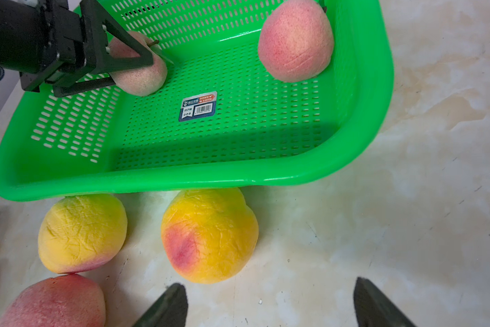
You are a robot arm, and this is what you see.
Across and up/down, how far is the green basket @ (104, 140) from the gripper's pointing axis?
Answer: left by 23.1 cm; down by 2.4 cm
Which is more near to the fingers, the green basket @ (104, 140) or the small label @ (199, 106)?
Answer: the small label
